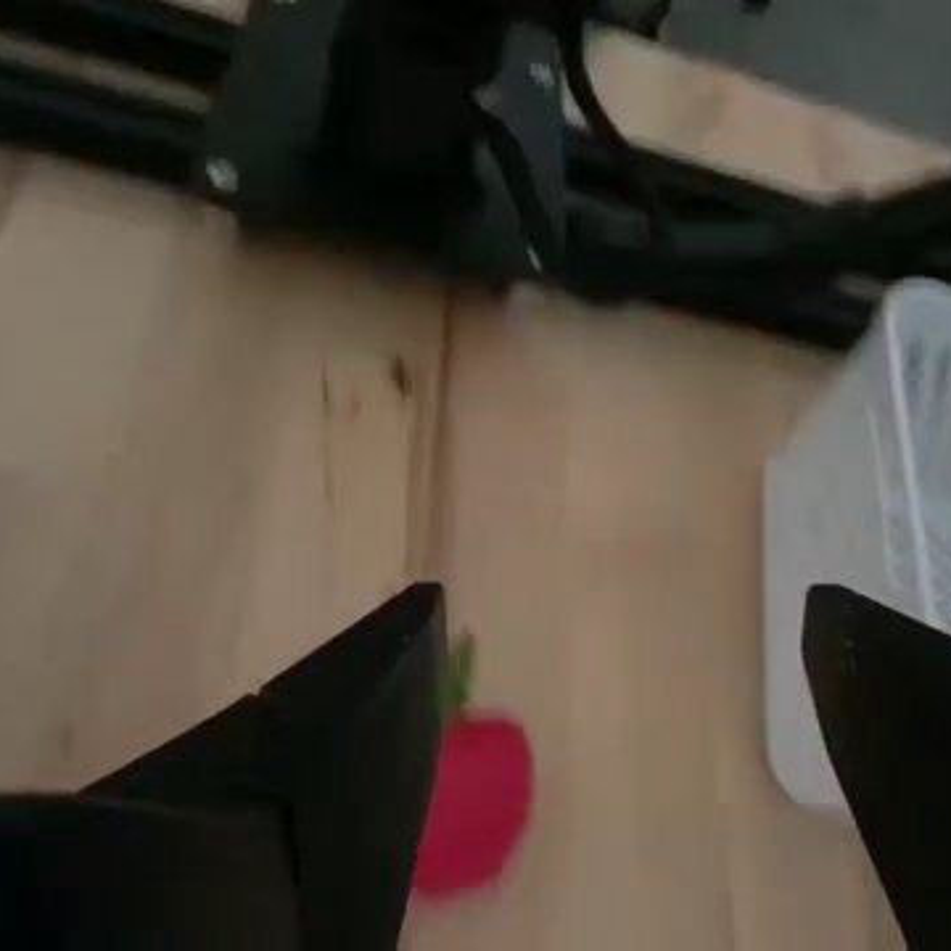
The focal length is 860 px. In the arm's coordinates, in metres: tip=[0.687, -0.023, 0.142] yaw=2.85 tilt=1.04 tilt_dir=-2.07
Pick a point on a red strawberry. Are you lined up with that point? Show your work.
Red strawberry: at (482, 791)
Going straight down, the gripper lands at: (416, 870)
Error right in the picture ≈ 0.009 m
Error up in the picture ≈ 0.014 m
Picture right, in the arm's axes = (cos(yaw), sin(yaw)) = (cos(2.85), sin(2.85)) = (-0.958, 0.287)
Picture up, in the arm's axes = (-sin(yaw), cos(yaw)) = (-0.287, -0.958)
Move = error right × picture right + error up × picture up = 0.009 × (-0.958, 0.287) + 0.014 × (-0.287, -0.958) = (-0.013, -0.011) m
New position = tip + move = (0.687, -0.023) + (-0.013, -0.011) = (0.674, -0.034) m
Distance to move = √((-0.013)² + (-0.011)²) = 0.017 m
Lined up (within 0.02 m)? 0.017 < 0.02, so yes
